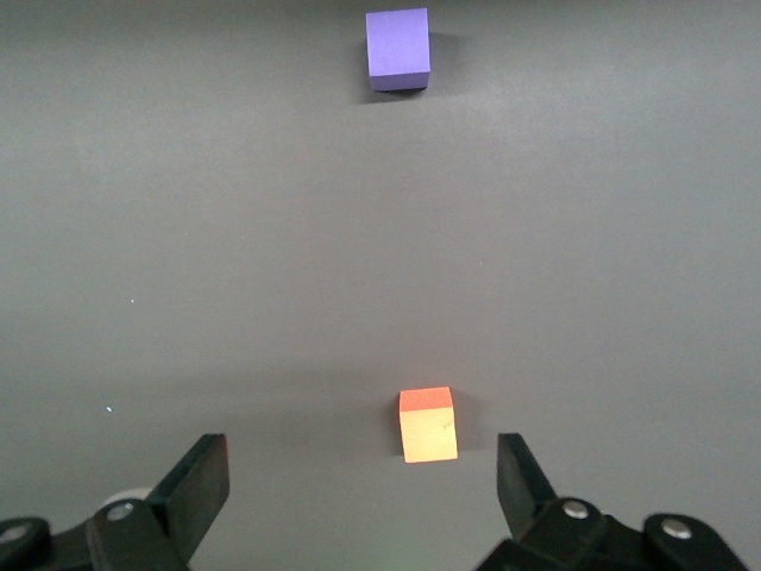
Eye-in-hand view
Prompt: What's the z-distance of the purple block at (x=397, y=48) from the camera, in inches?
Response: The camera is separated from the purple block at (x=397, y=48) by 18.0 in.

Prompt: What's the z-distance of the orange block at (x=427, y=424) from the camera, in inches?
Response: The camera is separated from the orange block at (x=427, y=424) by 20.5 in.

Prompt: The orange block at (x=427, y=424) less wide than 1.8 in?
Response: no

